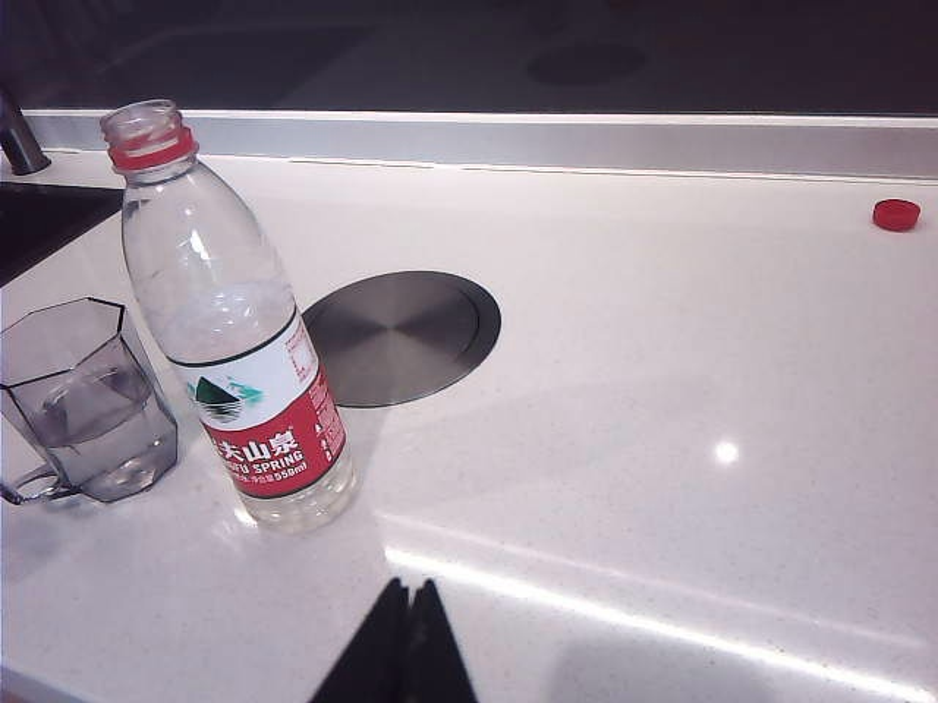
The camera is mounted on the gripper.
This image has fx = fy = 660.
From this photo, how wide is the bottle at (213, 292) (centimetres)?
Looks like 5.9 centimetres.
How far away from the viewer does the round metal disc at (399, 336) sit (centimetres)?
I'd estimate 49.9 centimetres.
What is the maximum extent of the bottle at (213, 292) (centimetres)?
22.0 centimetres or so.
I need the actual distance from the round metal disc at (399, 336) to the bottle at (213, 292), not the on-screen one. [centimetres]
It's about 22.9 centimetres.
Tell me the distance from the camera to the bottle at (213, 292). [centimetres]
Roughly 27.6 centimetres.
